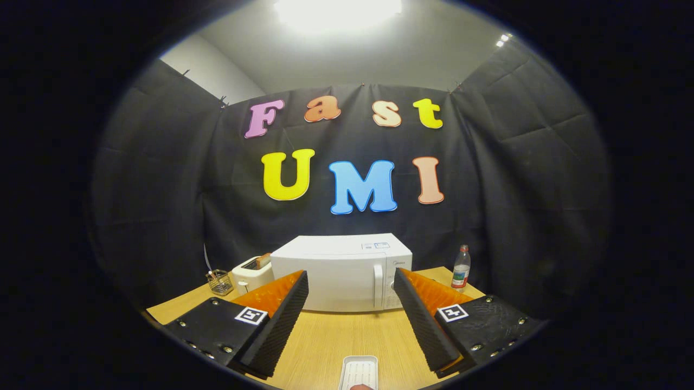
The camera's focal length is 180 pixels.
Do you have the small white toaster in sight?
Yes
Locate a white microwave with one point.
(339, 279)
